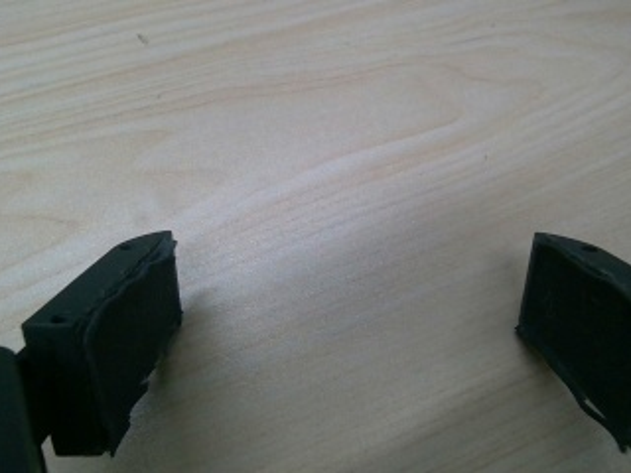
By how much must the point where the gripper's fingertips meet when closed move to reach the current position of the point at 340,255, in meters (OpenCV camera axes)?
(-0.003, -0.001, 0.004)

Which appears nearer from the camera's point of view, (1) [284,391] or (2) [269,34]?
(1) [284,391]

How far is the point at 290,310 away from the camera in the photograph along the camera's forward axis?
0.362 ft

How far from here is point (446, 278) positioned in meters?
0.115

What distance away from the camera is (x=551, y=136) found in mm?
134

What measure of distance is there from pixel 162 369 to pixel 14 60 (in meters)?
0.123

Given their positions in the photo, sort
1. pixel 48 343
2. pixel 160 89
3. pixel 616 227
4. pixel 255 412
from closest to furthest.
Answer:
pixel 48 343 < pixel 255 412 < pixel 616 227 < pixel 160 89

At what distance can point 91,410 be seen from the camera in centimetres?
6.4

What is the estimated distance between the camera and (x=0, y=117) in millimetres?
135

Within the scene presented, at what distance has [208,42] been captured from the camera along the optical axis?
5.97 inches

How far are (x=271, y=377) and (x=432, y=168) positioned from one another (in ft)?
0.250

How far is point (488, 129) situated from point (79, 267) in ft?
0.418

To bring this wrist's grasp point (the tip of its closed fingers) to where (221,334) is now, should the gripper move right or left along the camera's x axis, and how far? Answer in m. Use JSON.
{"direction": "left", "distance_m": 0.034}

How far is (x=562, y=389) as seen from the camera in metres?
0.100

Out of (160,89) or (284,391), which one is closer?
(284,391)

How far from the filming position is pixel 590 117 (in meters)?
0.138

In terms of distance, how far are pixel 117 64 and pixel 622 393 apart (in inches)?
6.52

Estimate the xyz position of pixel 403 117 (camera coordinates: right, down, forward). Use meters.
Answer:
(0.028, -0.038, 0.138)

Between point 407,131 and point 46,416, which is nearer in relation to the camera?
point 46,416

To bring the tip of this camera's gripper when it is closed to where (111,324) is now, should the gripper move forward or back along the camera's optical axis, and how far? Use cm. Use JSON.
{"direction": "back", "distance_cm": 4.5}

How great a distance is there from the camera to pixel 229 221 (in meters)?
0.121

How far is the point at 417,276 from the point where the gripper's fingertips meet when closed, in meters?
0.018

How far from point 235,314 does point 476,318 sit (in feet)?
0.203

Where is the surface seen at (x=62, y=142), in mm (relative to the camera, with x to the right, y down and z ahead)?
(-79, -29, 131)

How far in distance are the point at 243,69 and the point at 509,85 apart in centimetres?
9.1

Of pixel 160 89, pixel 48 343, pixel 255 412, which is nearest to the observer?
pixel 48 343

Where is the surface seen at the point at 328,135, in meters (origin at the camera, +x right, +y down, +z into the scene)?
(0.004, -0.032, 0.134)
